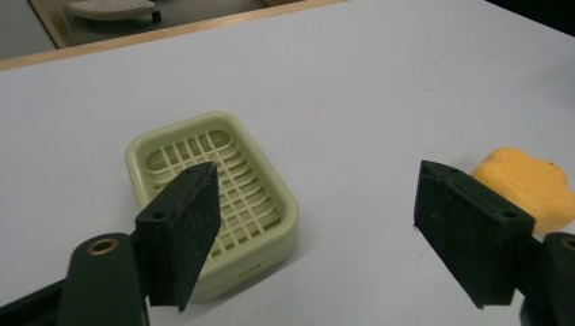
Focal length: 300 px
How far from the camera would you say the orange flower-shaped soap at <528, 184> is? 0.196 metres
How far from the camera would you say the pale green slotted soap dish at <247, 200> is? 0.204 metres
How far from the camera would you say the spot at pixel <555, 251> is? 0.059 metres
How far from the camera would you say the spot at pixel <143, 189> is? 0.186 metres
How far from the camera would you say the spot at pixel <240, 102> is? 0.294 metres
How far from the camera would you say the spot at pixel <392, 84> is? 0.325 metres
